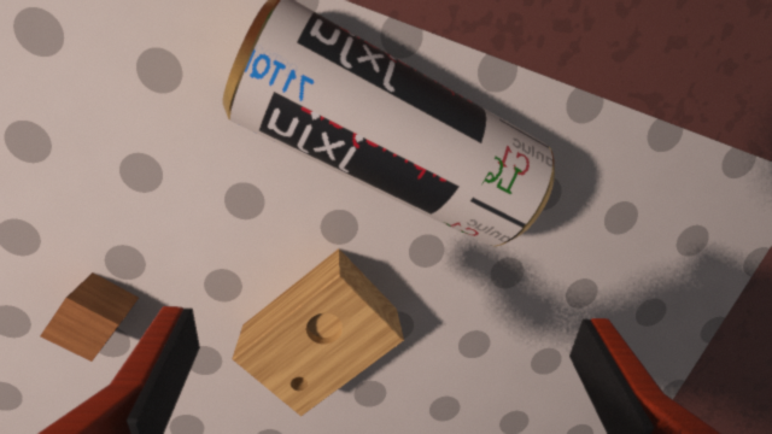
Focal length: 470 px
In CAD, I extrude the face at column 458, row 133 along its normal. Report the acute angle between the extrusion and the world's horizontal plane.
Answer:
60°
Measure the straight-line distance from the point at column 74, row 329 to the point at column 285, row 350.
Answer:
9.8 centimetres
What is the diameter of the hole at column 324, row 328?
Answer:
1.8 centimetres
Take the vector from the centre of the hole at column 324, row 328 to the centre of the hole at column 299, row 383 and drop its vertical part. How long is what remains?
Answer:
3.5 centimetres
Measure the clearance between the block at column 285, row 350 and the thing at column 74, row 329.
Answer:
5.4 centimetres
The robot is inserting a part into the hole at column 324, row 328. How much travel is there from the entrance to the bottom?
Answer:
0.6 centimetres
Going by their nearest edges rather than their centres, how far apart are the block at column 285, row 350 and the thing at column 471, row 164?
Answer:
4.3 centimetres
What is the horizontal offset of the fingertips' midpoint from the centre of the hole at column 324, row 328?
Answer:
6.0 centimetres
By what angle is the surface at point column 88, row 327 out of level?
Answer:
0°
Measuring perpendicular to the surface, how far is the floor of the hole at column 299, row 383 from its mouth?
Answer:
0.7 centimetres
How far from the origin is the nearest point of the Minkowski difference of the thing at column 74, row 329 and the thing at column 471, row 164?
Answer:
11.3 centimetres
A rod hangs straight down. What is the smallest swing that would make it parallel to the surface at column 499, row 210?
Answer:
77°
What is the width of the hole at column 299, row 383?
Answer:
0.9 centimetres
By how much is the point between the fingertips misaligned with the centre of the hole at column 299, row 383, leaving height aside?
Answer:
9.5 centimetres
